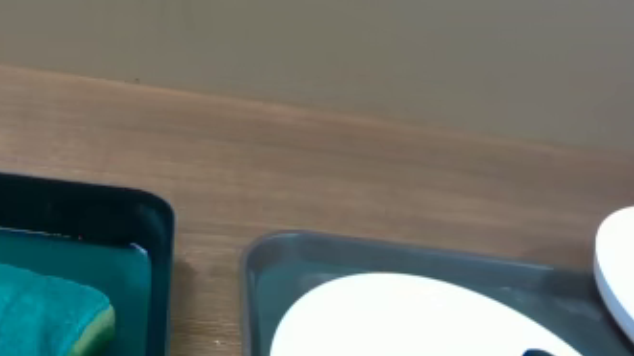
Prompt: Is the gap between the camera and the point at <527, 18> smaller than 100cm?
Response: yes

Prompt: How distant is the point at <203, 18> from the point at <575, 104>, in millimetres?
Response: 382mm

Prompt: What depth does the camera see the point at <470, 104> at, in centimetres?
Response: 65.4cm

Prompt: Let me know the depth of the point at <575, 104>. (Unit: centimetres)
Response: 67.4cm

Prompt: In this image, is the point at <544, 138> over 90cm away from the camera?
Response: no

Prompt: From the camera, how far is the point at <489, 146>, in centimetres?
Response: 65.4cm

